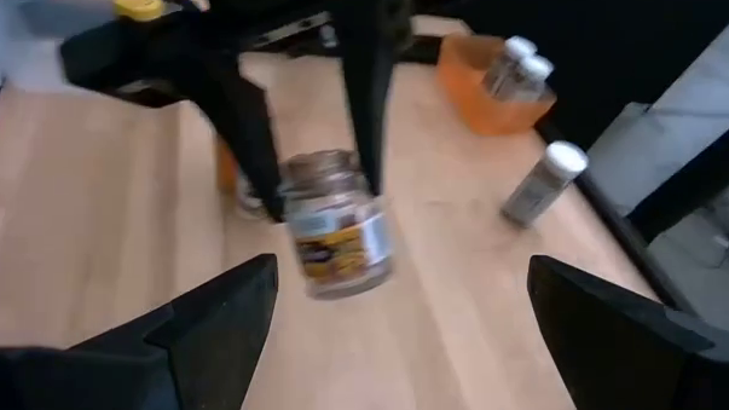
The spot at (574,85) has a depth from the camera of five feet.
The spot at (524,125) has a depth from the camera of two feet.
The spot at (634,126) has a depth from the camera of eight feet.
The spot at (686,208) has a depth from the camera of five feet.
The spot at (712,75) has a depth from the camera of eleven feet.
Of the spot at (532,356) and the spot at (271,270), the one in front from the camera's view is the spot at (271,270).
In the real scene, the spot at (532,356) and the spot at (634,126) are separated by nine feet, point to point.
